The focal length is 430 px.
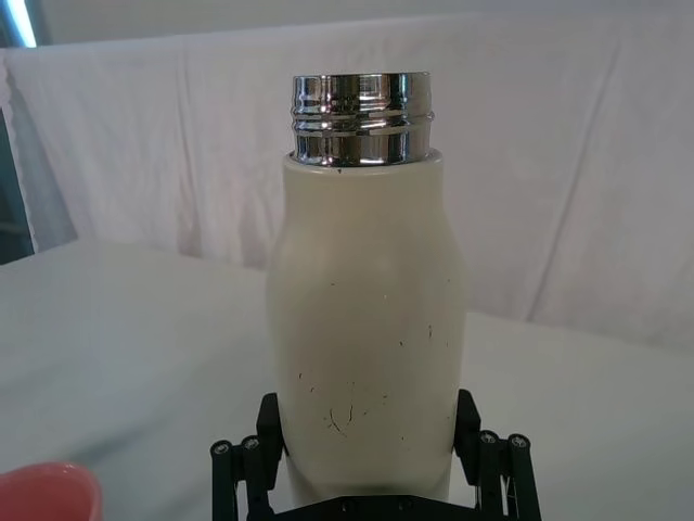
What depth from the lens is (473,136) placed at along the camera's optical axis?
46.7cm

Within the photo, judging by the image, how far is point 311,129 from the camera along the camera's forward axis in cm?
11.0

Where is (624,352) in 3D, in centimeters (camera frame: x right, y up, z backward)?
(26.4, -8.2, -41.0)

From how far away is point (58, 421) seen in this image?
0.34 m

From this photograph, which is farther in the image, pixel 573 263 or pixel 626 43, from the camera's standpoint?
pixel 573 263

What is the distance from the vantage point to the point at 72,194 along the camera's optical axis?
2.667 feet

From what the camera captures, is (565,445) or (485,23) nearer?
(565,445)

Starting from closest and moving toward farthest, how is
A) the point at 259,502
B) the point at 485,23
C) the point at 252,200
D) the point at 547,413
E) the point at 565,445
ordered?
the point at 259,502 < the point at 565,445 < the point at 547,413 < the point at 485,23 < the point at 252,200

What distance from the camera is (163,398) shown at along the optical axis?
0.36 m

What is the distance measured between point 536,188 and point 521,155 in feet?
0.13

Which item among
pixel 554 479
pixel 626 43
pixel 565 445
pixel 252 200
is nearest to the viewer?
pixel 554 479

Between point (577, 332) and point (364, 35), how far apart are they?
40.4 cm

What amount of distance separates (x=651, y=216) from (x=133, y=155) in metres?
0.73

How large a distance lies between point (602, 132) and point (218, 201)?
51.8 centimetres

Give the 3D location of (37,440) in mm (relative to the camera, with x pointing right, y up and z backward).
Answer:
(-240, -132, -323)

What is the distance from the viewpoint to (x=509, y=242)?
49.0 centimetres

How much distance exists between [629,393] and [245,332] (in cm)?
36.3

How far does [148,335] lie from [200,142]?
0.32m

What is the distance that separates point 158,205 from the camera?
724 mm

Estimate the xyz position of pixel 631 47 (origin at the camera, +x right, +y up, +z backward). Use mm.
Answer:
(255, 200, -385)

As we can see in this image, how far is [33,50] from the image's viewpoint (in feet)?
2.36

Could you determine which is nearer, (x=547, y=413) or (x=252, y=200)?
(x=547, y=413)

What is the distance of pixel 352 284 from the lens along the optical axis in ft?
0.37
